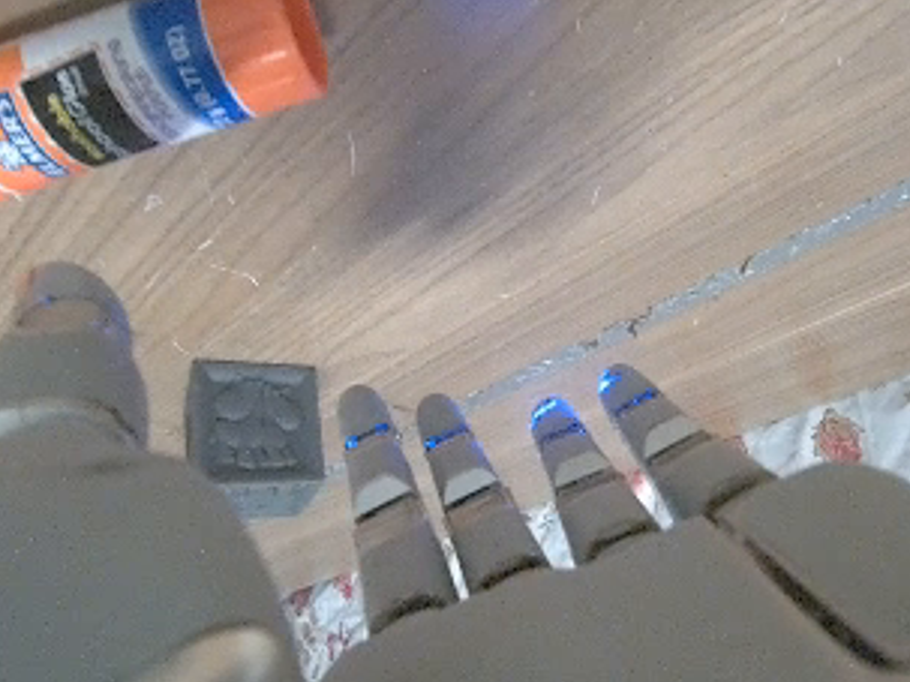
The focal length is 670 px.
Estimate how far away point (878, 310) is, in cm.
37.6
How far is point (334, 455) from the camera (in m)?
0.431
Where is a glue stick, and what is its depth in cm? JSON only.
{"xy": [91, 85], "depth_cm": 13.9}
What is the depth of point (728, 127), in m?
0.219
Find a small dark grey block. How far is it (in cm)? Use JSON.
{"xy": [259, 431], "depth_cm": 29.4}
